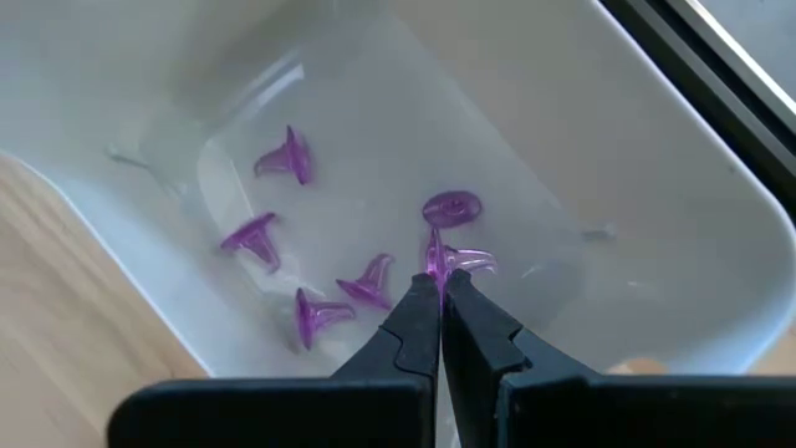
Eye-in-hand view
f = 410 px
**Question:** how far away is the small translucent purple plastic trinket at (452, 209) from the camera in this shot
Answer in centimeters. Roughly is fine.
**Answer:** 17

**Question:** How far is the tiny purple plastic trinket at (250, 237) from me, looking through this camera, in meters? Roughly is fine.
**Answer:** 0.17

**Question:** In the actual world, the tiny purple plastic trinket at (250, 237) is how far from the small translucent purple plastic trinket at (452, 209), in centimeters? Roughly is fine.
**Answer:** 8

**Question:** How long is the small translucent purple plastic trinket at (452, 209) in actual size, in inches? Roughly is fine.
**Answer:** 1

